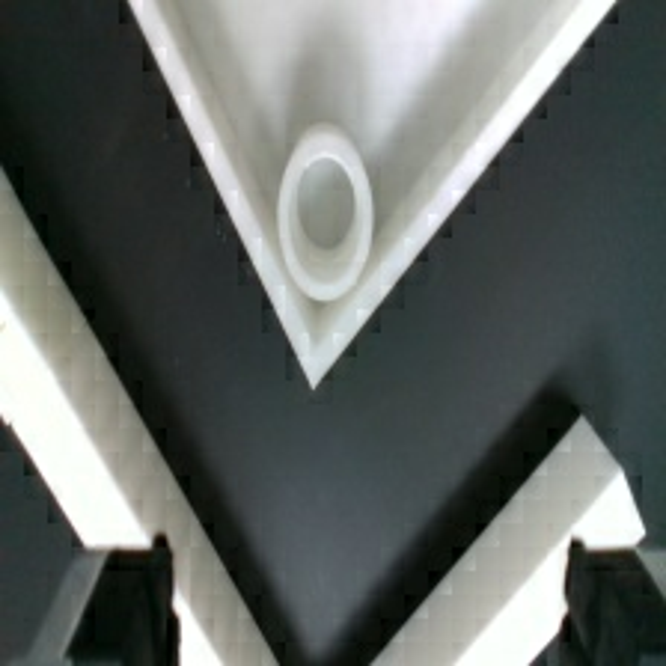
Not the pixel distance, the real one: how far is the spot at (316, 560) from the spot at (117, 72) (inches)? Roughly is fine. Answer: Roughly 6 inches.
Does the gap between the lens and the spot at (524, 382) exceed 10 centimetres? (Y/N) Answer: Y.
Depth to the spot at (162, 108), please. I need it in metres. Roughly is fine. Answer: Estimated at 0.18 metres.
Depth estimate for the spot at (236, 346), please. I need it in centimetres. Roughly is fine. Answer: About 20 centimetres.
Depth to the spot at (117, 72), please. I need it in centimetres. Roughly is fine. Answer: It's roughly 18 centimetres from the lens.
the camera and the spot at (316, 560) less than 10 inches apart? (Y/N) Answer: Y.
